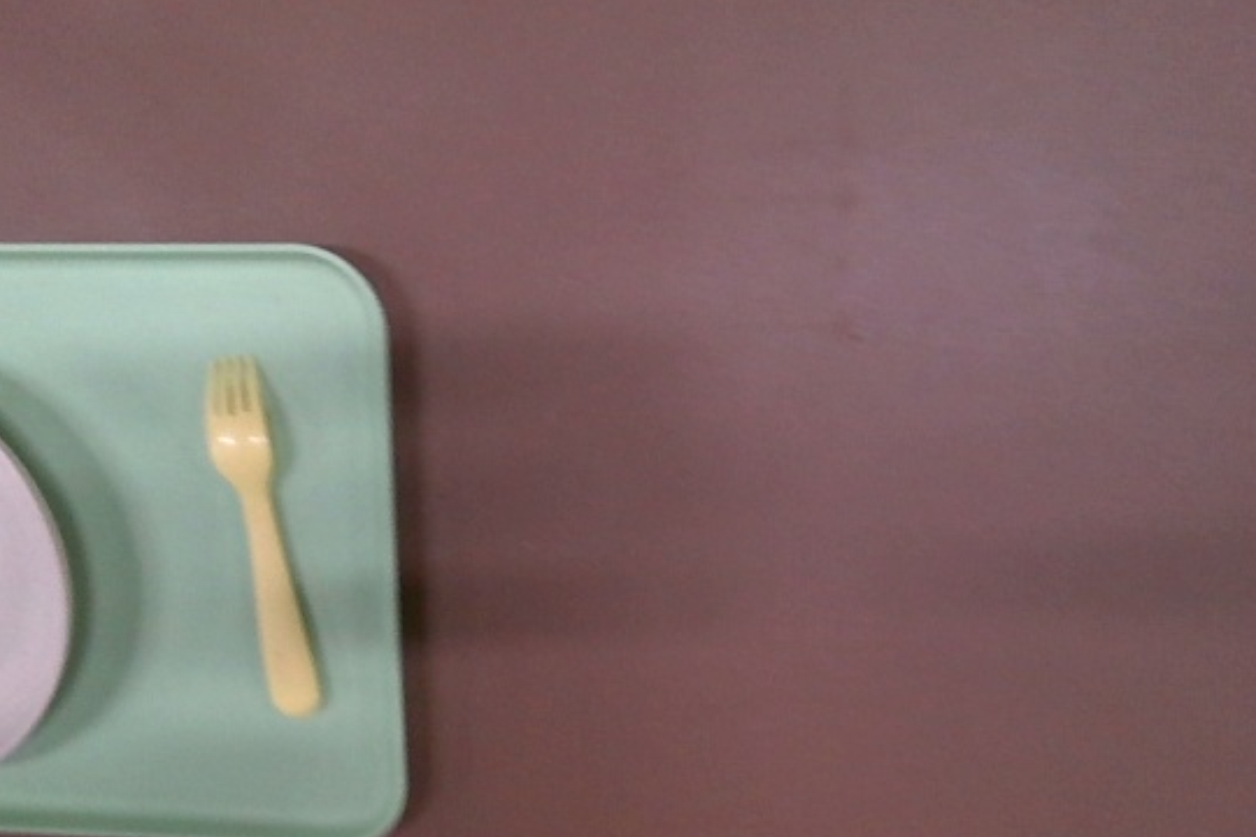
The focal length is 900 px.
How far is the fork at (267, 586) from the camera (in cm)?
38.8
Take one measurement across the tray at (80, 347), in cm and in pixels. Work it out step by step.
Physical span ≈ 27.1 cm
Edges: (125, 247), (125, 835)
Span in the image = 835 - 247 = 588 px
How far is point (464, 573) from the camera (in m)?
0.386
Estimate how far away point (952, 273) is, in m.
0.342
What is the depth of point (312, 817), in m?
0.420
